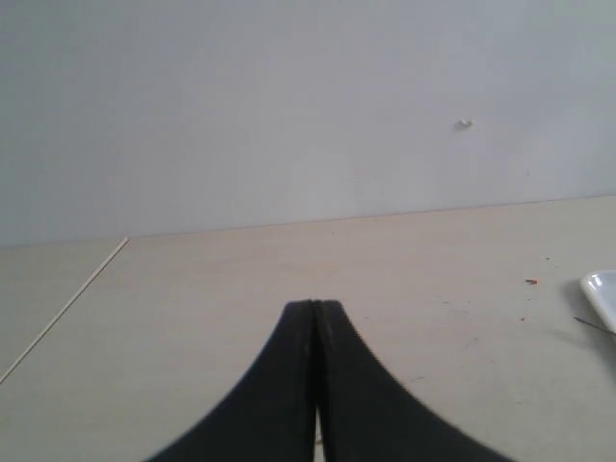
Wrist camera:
Which is nearer in depth, the surface at (336,382) or the surface at (188,196)? the surface at (336,382)
Work out whether the surface at (530,285) or the surface at (466,401) is the more distant one. the surface at (530,285)
Between the surface at (446,320) and the surface at (593,130), what's closest to the camera? the surface at (446,320)
How far is the surface at (269,197) from where the picture was taken? 69.9 cm
How far from the surface at (530,285) is the surface at (466,401)? 18.3 cm
Estimate the distance that separates the surface at (593,130) and the surface at (188,196). 56.6 cm
How far are the surface at (446,320) and the surface at (269,197) from each other? 32.7 cm
